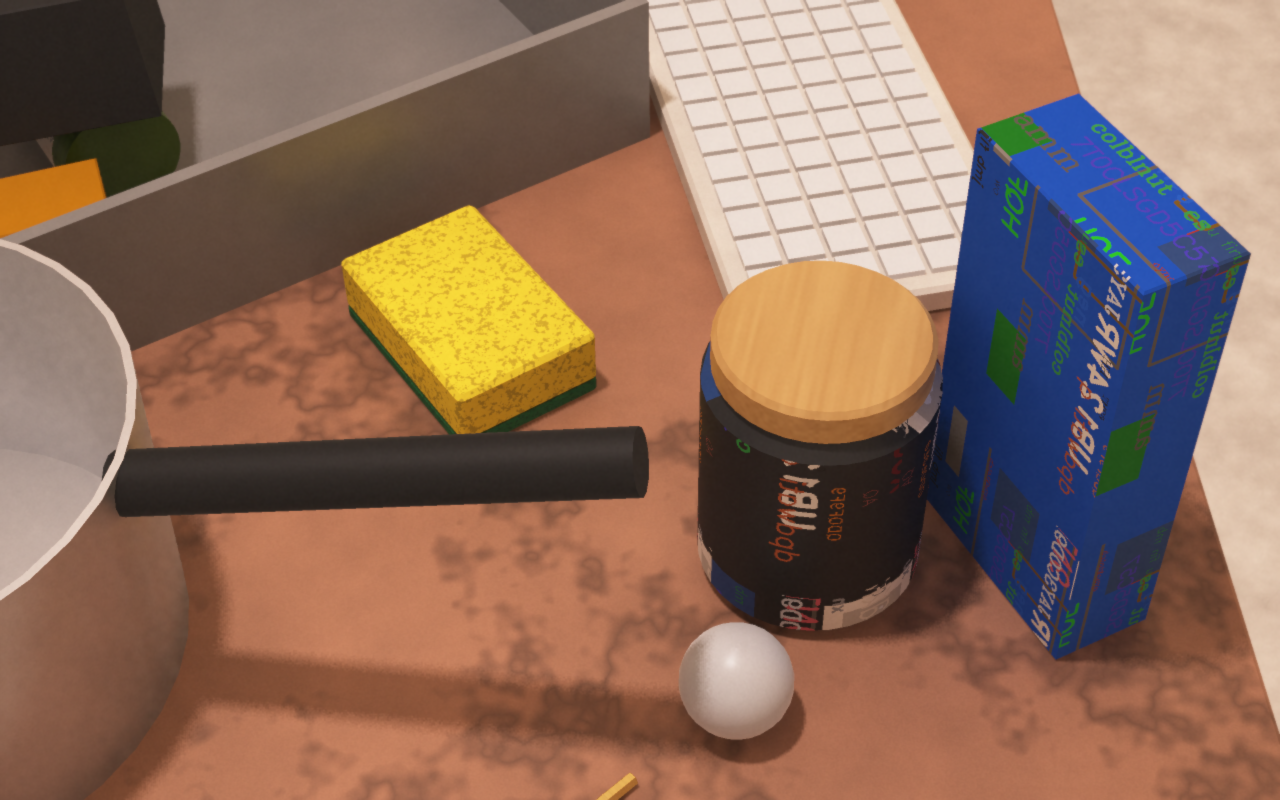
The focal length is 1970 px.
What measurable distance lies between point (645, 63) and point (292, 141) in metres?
0.172

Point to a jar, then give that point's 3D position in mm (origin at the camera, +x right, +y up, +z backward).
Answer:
(816, 443), at (58, -14, -645)

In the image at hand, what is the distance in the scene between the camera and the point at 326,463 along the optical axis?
1.987 feet

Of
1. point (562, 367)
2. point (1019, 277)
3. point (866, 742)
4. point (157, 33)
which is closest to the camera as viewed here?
point (1019, 277)

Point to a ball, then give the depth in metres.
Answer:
(736, 680), 0.658 metres

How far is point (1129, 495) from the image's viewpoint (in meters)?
0.652

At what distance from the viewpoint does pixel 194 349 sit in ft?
2.691

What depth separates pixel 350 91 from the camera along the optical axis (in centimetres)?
93.4

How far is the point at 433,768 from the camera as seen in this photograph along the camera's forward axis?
678 millimetres

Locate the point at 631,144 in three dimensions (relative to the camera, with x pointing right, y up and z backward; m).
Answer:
(-0.004, 0.118, -0.909)

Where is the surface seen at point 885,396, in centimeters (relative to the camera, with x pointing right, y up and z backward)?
(7.9, 0.1, -63.9)

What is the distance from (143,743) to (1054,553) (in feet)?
1.058

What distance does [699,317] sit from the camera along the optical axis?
0.830 metres

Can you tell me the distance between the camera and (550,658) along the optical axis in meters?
0.710

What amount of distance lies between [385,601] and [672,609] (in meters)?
0.106

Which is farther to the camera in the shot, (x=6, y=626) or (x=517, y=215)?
(x=517, y=215)

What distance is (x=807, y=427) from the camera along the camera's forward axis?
0.638 meters

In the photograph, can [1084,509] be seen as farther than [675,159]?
No

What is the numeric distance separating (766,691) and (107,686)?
0.717ft
